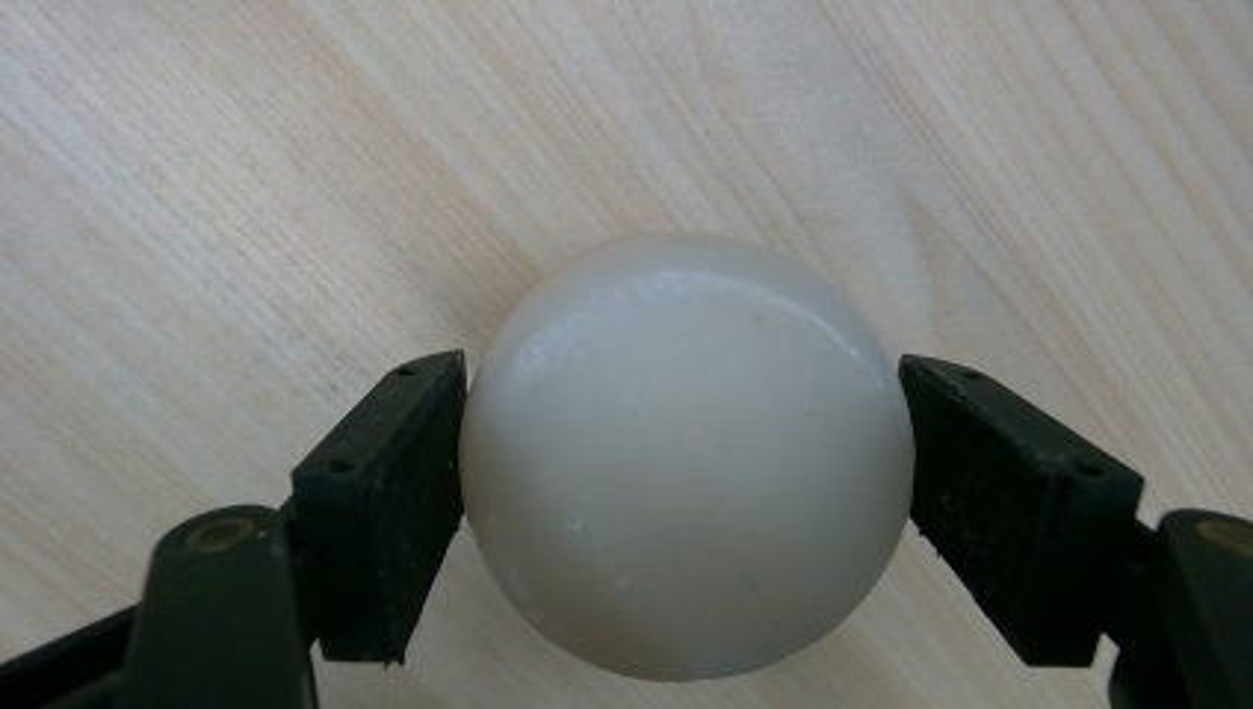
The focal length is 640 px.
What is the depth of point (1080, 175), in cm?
14.1
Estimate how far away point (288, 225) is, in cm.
12.4
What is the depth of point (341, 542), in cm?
6.4
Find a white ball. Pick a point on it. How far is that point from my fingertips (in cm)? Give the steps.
Where the fingertips would meet: at (676, 391), depth ≈ 11.2 cm
White ball: at (690, 435), depth ≈ 7.5 cm
Forward = object depth − fingertip depth = 7.5 − 11.2 = -3.7 cm
Right of the fingertips ≈ -0.1 cm
Down from the fingertips ≈ 0.3 cm
Distance = √(forward² + right² + down²) = √((-3.7)² + (-0.1)² + 0.3²) = 3.7 cm
